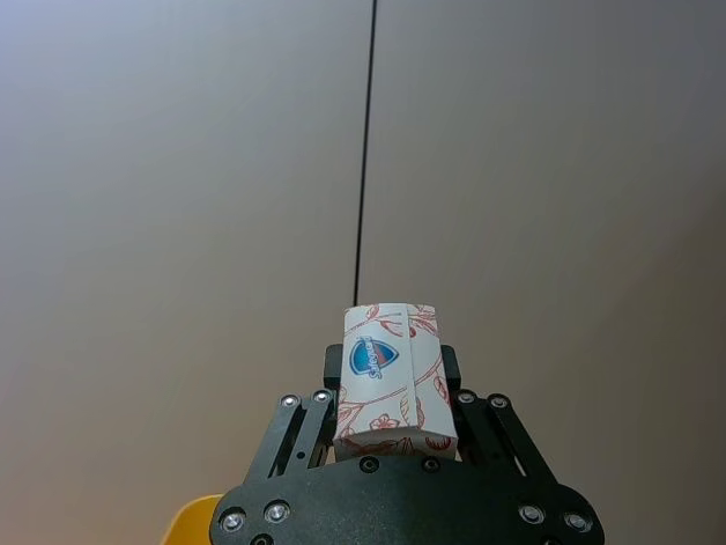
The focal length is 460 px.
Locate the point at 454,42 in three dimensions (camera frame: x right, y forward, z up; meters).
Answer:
(0.086, 0.425, 0.217)

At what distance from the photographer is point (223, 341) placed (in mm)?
421

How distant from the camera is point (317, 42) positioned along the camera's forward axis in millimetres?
415

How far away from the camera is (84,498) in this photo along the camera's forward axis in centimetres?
41.4

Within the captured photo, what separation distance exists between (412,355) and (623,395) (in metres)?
0.411

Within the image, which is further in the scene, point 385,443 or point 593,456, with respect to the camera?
point 593,456

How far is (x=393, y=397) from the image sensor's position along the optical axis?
0.141 metres

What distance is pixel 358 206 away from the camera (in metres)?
0.428

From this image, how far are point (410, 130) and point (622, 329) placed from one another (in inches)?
11.47

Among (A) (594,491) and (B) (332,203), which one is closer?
(B) (332,203)

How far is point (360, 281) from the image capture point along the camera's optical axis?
431mm

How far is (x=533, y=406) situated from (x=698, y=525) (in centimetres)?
22.9

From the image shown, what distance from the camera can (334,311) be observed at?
43.1 centimetres

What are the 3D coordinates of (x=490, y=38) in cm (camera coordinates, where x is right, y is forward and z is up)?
(12.1, 42.7, 22.2)

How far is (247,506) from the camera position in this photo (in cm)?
11.1

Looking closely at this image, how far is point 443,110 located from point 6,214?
1.326 feet

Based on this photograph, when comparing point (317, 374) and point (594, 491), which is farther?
point (594, 491)

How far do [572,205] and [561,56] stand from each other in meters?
0.144

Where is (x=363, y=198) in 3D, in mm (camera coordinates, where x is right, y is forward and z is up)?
(0, 429, 70)

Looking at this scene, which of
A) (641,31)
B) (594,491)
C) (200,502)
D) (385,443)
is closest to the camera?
(385,443)

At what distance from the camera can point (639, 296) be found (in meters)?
0.456

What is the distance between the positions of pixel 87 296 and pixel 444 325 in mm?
330

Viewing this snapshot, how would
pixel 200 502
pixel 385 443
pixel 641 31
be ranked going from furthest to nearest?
pixel 641 31, pixel 200 502, pixel 385 443
